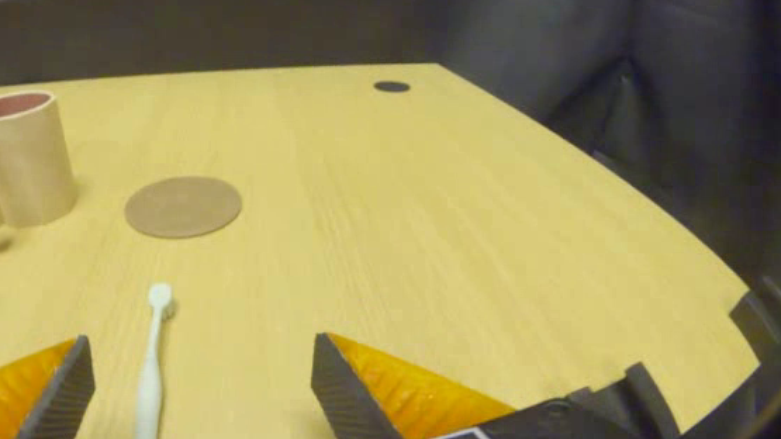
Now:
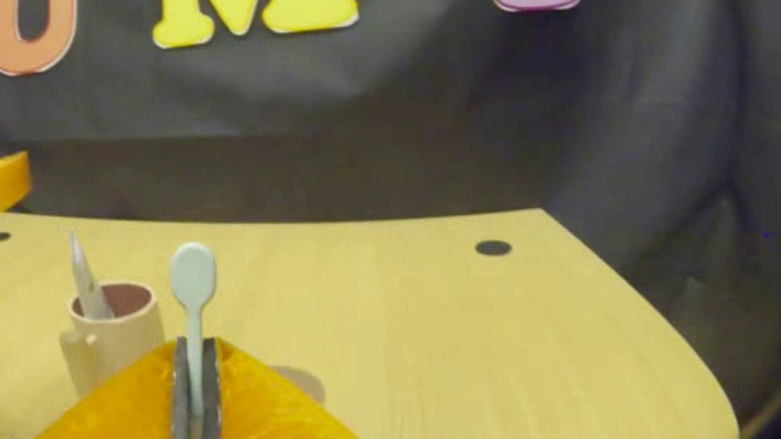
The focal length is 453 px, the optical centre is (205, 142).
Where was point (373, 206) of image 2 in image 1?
[267, 53]
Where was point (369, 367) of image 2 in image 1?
[281, 163]
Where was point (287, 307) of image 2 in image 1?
[191, 126]
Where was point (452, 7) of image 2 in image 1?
out of view
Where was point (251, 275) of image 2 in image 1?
[151, 107]
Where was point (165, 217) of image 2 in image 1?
[62, 78]
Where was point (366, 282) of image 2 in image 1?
[266, 106]
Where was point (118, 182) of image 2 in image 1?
[14, 47]
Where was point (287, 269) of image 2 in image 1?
[187, 102]
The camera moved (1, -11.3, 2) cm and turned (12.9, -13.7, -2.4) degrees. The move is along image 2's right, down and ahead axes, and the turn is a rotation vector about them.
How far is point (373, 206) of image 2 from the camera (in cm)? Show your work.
Match in image 1: (267, 53)
Lens distortion: too large to triangulate
Depth: about 69.4 cm
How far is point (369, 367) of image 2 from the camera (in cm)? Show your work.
Match in image 1: (281, 163)
Lens distortion: too large to triangulate
Depth: about 32.9 cm
